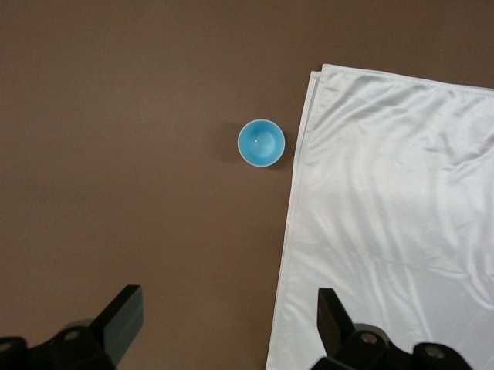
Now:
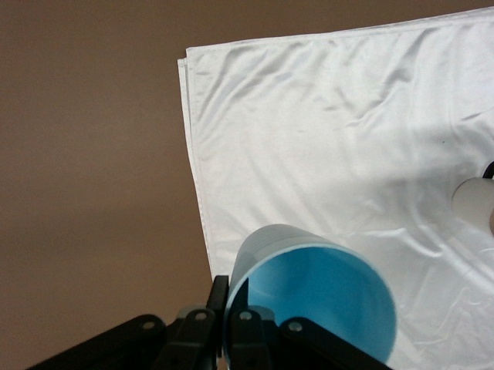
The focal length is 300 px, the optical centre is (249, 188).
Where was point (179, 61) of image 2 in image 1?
[312, 72]
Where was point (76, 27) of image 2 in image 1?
[231, 19]
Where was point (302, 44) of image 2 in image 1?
[425, 87]
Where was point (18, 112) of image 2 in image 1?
[156, 78]
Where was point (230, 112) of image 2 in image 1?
[343, 129]
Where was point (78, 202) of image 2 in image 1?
[181, 171]
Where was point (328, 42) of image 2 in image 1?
[448, 91]
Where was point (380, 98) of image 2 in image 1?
[478, 152]
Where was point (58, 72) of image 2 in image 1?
[202, 53]
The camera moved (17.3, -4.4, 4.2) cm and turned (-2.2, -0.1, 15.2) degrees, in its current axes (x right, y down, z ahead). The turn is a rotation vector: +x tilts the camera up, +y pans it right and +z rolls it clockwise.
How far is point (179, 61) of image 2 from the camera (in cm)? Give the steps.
In image 1: (312, 72)
Lens distortion: small
Without the rotation = (312, 72) rotated by (2.2, 0.1, -15.2) degrees = (279, 46)
Shift in x = 279 - 179 = 100 px
Pixels from centre = 279 - 249 = 30 px
Depth = (focal length * move right - pixels from centre * move ahead) / shift = (300 * 17.3 - 30 * 4.2) / 100 = (5190 - 126) / 100 = 5064 / 100 = 50.6 cm
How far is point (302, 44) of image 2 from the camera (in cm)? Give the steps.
In image 1: (425, 87)
Lens distortion: small
Without the rotation = (425, 87) rotated by (2.2, 0.1, -15.2) degrees = (394, 30)
Shift in x = 394 - 302 = 92 px
Pixels from centre = 394 - 249 = 145 px
Depth = (focal length * move right - pixels from centre * move ahead) / shift = (300 * 17.3 - 145 * 4.2) / 92 = (5190 - 609) / 92 = 4581 / 92 = 49.8 cm
